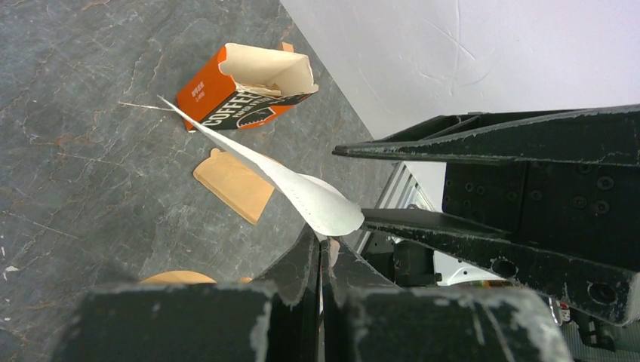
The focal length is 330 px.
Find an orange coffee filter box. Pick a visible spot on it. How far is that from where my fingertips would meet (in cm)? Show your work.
Where the fingertips would meet: at (320, 222), depth ≈ 14.9 cm
Orange coffee filter box: at (247, 75), depth ≈ 43.0 cm
Ahead = object depth − fingertip depth = 43.0 − 14.9 = 28.1 cm
Right of the fingertips ≈ -10.0 cm
Down from the fingertips ≈ -15.9 cm
Distance = √(ahead² + right² + down²) = √(28.1² + (-10.0)² + (-15.9)²) = 33.8 cm
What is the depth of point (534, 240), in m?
0.153
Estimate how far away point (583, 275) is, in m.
0.125
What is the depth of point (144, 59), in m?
0.422
